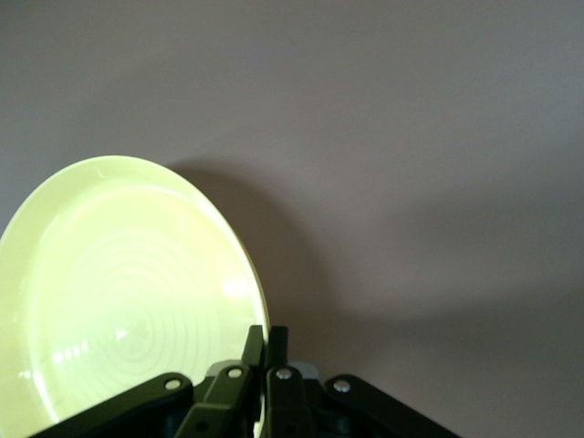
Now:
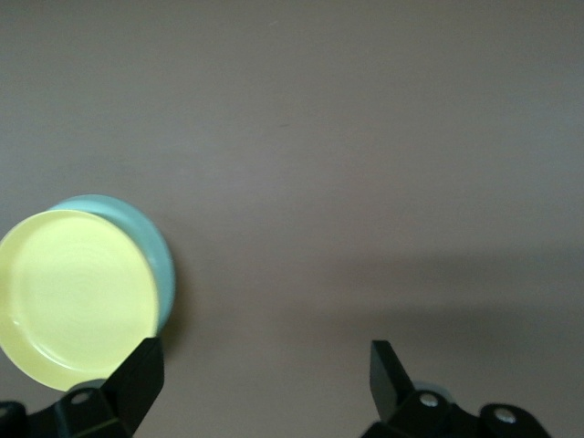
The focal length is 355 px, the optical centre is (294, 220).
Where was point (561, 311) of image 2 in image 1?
[434, 406]
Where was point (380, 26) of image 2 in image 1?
[58, 60]
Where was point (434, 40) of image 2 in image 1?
[123, 52]
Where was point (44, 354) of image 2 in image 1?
out of view
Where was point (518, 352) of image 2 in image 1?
out of view
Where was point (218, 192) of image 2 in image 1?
out of view
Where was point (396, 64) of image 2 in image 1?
[90, 103]
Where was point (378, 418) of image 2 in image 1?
on the gripper
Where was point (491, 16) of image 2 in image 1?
out of view
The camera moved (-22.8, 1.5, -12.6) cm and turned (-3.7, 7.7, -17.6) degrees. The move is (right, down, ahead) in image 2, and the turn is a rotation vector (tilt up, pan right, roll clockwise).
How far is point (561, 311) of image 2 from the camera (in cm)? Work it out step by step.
In image 1: (434, 406)
Lens distortion: small
With the camera's turn undone = (434, 406) rotated by (3.7, -7.7, 17.6) degrees = (324, 397)
Shift in x = 324 − 561 = -237 px
Pixels from centre = 324 − 294 = 30 px
Depth = (focal length × move right − pixels from centre × move ahead) ÷ shift = (355 × (-22.8) − 30 × (-12.6)) ÷ (-237) = (-8094 − (-378)) ÷ (-237) = -7716 ÷ (-237) = 32.6 cm
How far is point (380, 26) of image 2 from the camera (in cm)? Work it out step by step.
In image 1: (58, 60)
Lens distortion: small
With the camera's turn undone = (58, 60) rotated by (3.7, -7.7, 17.6) degrees = (46, -68)
Shift in x = 46 − 380 = -334 px
Pixels from centre = 46 − 294 = -248 px
Depth = (focal length × move right − pixels from centre × move ahead) ÷ shift = (355 × (-22.8) − (-248) × (-12.6)) ÷ (-334) = (-8094 − 3124.8) ÷ (-334) = -11218.8 ÷ (-334) = 33.6 cm
